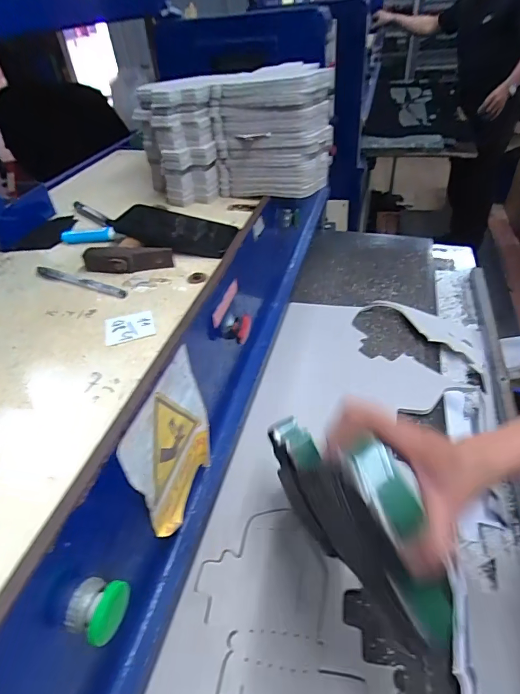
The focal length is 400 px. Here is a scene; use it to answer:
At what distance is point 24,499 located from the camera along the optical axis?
10.97 inches

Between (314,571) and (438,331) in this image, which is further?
(438,331)

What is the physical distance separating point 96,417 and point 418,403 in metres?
0.54

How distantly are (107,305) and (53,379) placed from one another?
0.12 m

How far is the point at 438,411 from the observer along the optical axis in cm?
68.7

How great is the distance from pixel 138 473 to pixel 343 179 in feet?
5.37

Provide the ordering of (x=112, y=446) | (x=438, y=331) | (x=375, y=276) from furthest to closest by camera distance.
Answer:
1. (x=375, y=276)
2. (x=438, y=331)
3. (x=112, y=446)

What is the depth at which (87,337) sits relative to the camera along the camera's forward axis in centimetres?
41.3

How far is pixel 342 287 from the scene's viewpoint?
0.98 metres

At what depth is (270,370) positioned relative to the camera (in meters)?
0.72

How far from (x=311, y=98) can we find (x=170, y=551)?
0.59m

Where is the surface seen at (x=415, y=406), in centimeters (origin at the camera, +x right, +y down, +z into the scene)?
(26.7, 10.2, 68.7)

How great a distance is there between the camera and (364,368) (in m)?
0.75

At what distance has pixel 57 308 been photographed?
1.491 feet

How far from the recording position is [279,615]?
18.74 inches

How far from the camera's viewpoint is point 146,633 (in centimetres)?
37.2

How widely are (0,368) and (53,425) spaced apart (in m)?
0.11

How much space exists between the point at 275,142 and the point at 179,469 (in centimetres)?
46.6

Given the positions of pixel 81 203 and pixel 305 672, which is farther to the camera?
pixel 81 203

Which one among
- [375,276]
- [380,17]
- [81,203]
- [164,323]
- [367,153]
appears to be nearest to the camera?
[164,323]

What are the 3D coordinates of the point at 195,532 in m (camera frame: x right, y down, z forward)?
(-0.072, 0.208, 0.449)

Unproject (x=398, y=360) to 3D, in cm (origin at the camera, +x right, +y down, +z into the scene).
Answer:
(26.5, 2.6, 76.7)

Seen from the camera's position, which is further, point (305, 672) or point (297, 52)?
point (297, 52)
